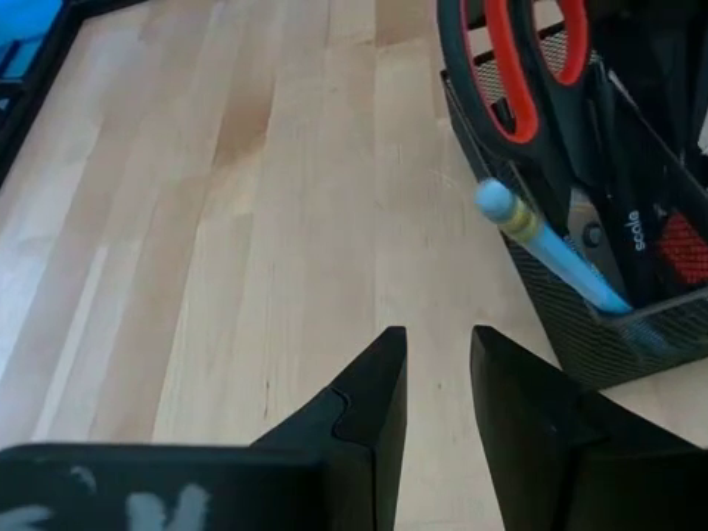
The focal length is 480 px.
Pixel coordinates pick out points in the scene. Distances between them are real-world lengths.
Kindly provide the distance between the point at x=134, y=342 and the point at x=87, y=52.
41.7 cm
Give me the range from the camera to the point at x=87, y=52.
57.0 cm
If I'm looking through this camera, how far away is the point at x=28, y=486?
3.8 cm
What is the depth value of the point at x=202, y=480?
3.6 cm
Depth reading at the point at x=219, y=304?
32.3 cm
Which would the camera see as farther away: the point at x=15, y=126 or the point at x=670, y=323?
The point at x=15, y=126
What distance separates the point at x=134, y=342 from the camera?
32.7 cm
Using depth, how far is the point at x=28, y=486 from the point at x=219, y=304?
29.2 cm
